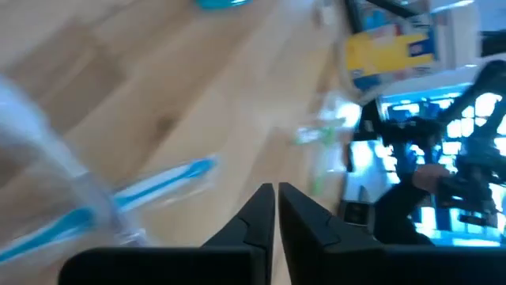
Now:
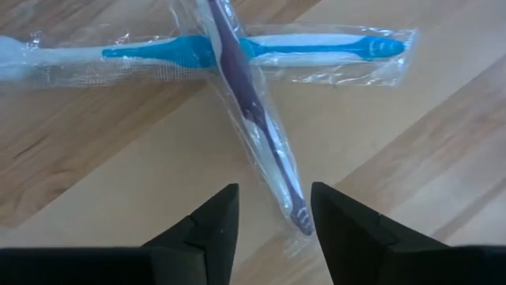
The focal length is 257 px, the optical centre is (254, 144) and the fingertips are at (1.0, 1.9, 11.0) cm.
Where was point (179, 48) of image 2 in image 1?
[61, 229]
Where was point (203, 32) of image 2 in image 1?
[83, 202]
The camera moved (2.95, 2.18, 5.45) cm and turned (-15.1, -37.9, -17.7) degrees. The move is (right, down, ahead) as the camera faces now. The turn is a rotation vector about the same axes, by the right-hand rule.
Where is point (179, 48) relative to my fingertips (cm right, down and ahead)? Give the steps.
In image 1: (61, 229)
Lens distortion: small
Without the rotation = (61, 229) rotated by (15.1, 37.9, 17.7) degrees = (256, 123)
Disparity in x = 256 - 179 = 77 px
Pixels from centre = 256 - 254 = 2 px
Depth = (focal length × move right - pixels from centre × move ahead) / disparity = (257 × 2.95 - 2 × 5.45) / 77 = (758.15 - 10.9) / 77 = 747.25 / 77 = 9.7 cm
Right of the camera = (x - centre x) × depth / focal length = (179 - 254) × 9.7 / 257 = -2.8 cm
Down from the camera = (y - centre y) × depth / focal length = (48 - 144) × 9.7 / 257 = -3.6 cm
Offset = (right, down, depth) - fingertips = (-2.8, -3.6, 9.7) - (1.0, 1.9, 11.0) = (-3.8, -5.5, -1.3) cm
Between the fingers? no
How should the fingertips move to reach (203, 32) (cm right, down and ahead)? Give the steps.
In image 1: (83, 202)
Lens distortion: small
Without the rotation = (83, 202) rotated by (15.1, 37.9, 17.7) degrees = (274, 107)
Disparity in y = 107 - 32 = 75 px
Pixels from centre = 107 - 144 = -37 px
Depth = (focal length × move down - pixels from centre × move ahead) / disparity = (257 × 2.18 - (-37) × 5.45) / 75 = (560.26 - (-201.65)) / 75 = 761.91 / 75 = 10.2 cm
Right of the camera = (x - centre x) × depth / focal length = (203 - 254) × 10.2 / 257 = -2.0 cm
Down from the camera = (y - centre y) × depth / focal length = (32 - 144) × 10.2 / 257 = -4.4 cm
Offset = (right, down, depth) - fingertips = (-2.0, -4.4, 10.2) - (1.0, 1.9, 11.0) = (-3.0, -6.3, -0.8) cm
Between the fingers? no
